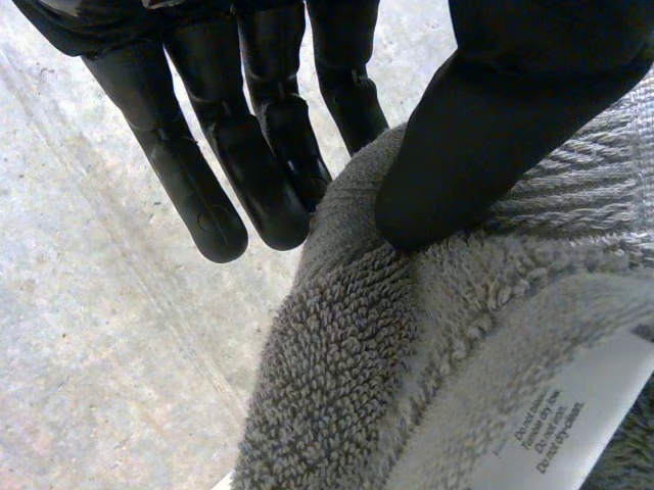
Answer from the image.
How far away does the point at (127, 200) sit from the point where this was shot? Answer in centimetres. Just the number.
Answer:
64.3
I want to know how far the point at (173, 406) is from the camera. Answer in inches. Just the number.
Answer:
24.2
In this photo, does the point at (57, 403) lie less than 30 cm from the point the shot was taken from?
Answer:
nope
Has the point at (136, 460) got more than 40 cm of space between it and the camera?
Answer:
yep
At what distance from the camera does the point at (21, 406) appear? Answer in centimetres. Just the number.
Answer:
53.4
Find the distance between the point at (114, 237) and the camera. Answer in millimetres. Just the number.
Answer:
625
